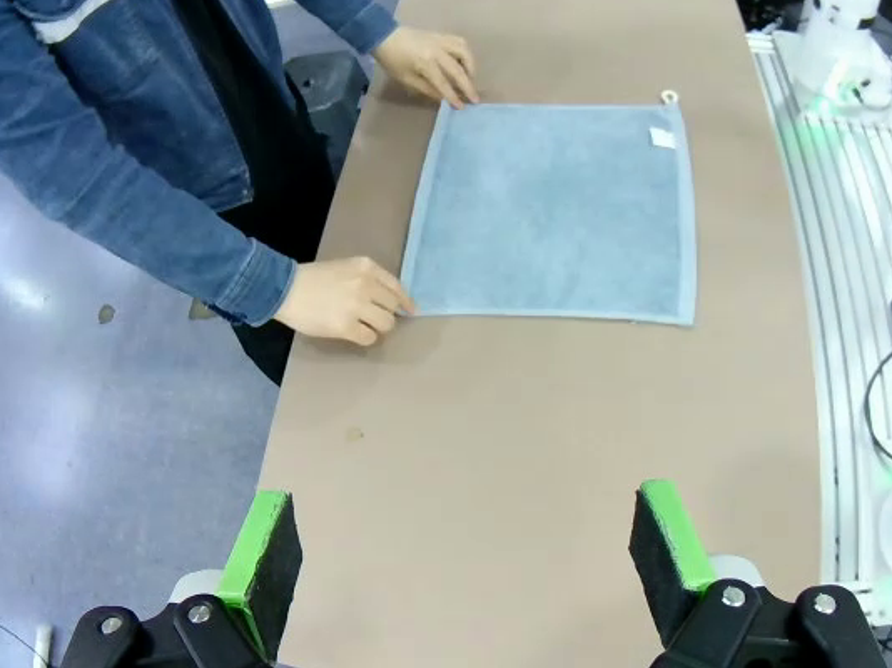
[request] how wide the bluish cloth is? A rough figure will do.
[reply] 35 cm
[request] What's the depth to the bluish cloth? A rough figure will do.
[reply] 73 cm
